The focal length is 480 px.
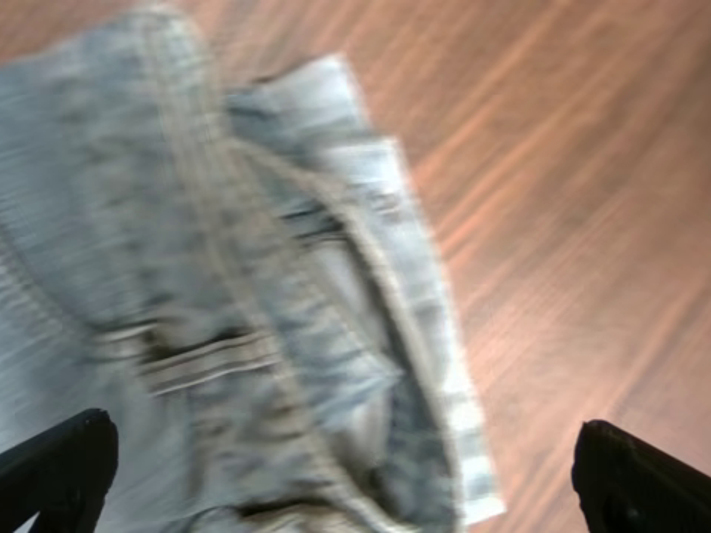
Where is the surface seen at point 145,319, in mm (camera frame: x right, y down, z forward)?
(-90, 23, 205)

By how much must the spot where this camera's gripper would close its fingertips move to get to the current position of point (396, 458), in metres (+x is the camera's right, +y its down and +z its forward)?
(0.022, 0.059, 0.137)

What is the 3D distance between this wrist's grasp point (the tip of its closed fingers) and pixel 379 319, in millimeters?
130

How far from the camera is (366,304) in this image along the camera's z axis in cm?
22.2

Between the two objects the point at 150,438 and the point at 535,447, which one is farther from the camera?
the point at 535,447

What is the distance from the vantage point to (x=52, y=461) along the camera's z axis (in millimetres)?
75

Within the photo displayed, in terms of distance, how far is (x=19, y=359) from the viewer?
0.197 meters

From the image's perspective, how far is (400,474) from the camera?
231 millimetres

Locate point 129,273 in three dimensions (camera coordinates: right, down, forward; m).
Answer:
(-0.095, 0.003, 0.200)

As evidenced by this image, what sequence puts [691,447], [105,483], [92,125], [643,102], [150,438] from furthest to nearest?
1. [691,447]
2. [643,102]
3. [150,438]
4. [92,125]
5. [105,483]

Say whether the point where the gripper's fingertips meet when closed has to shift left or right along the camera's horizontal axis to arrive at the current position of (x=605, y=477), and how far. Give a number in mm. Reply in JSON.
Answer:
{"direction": "right", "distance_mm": 47}

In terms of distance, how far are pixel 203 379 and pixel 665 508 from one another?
0.185 metres

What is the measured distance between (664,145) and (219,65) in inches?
8.57

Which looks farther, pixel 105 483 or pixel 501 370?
pixel 501 370

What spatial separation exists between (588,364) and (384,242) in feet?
0.443

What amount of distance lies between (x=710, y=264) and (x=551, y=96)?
135mm

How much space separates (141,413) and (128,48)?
153mm

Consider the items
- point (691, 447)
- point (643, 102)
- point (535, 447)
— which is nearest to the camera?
point (643, 102)

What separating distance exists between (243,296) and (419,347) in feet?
0.286

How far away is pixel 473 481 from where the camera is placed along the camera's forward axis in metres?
0.257

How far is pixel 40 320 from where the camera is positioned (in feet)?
0.643

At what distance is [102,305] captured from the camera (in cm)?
20.0

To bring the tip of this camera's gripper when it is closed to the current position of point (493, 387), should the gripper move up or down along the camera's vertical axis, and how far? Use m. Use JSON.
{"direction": "down", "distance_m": 0.028}

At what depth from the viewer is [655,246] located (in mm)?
254

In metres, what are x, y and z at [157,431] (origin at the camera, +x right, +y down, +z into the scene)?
(-0.090, 0.075, 0.215)

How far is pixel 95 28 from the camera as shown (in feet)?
0.592

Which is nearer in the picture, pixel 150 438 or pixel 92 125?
pixel 92 125
